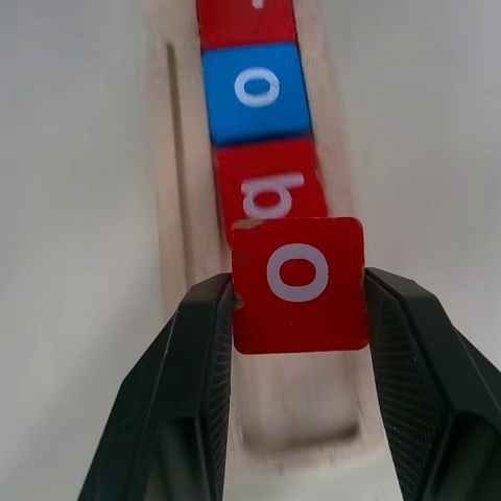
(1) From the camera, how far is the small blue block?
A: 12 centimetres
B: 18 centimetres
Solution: A
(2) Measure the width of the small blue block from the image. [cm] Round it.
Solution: 3 centimetres
